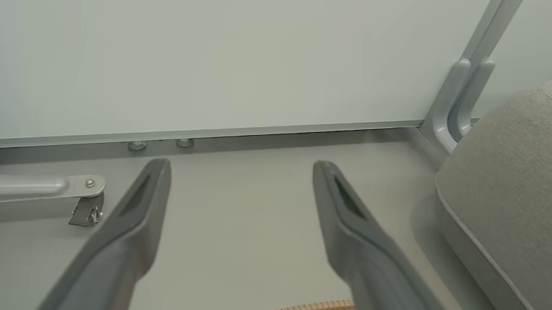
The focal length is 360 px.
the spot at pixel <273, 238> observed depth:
62.2 cm.
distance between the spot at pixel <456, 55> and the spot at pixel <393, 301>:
79.2 cm.
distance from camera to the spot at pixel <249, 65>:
61.7 cm.
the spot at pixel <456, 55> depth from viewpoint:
74.9 cm.
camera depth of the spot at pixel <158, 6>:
50.3 cm.
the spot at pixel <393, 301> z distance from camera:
6.9 cm.
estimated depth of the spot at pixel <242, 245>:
59.9 cm.
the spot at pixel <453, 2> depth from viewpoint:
66.2 cm.
